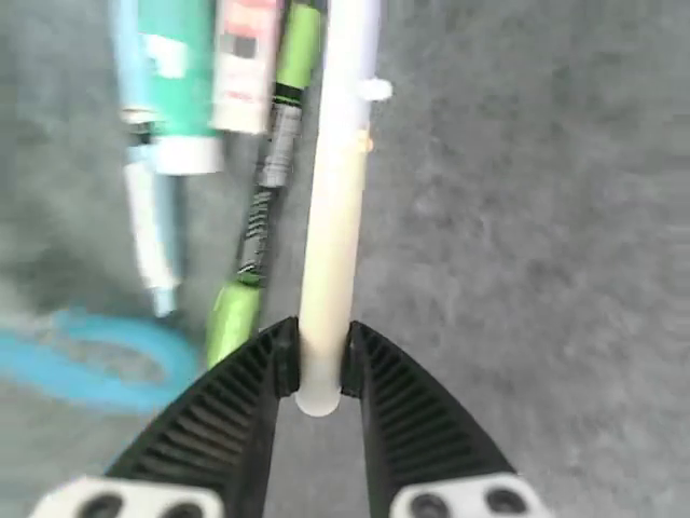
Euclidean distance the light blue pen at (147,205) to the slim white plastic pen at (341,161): 4 inches
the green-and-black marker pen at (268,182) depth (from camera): 7 inches
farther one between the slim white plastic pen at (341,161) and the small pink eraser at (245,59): The small pink eraser
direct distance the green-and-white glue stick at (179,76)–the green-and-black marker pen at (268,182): 2 inches
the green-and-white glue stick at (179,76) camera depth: 6 inches
